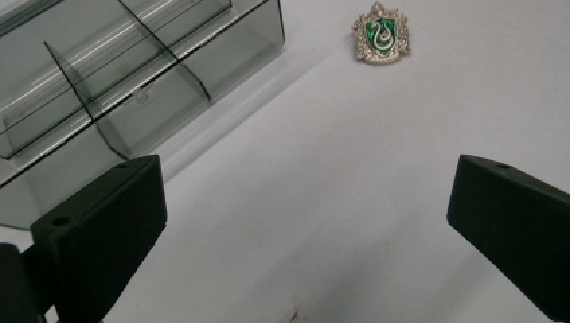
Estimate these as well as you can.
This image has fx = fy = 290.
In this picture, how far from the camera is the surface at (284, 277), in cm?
13.7 cm
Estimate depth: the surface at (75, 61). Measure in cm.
22.4 cm
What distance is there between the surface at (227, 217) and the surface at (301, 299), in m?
0.055 m
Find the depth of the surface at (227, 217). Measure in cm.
15.4 cm
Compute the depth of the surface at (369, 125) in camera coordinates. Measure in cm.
16.4 cm
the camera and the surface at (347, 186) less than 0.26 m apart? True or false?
true
